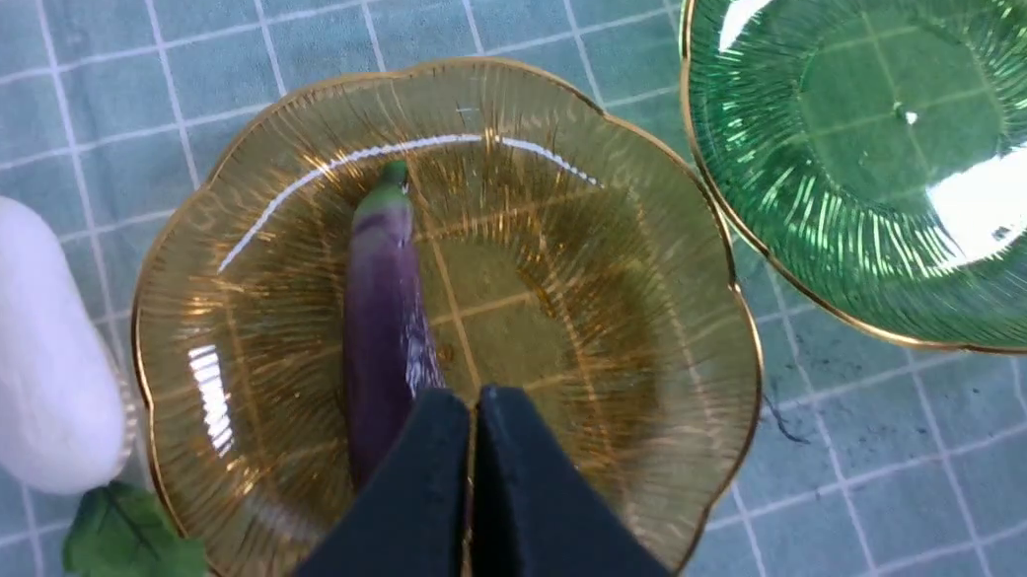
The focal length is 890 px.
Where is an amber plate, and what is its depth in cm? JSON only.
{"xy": [585, 307], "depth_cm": 40.1}
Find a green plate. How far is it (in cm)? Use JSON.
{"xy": [883, 36], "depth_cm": 44.3}
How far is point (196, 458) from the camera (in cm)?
35.1
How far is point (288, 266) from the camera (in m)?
0.388
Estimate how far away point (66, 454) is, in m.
0.329
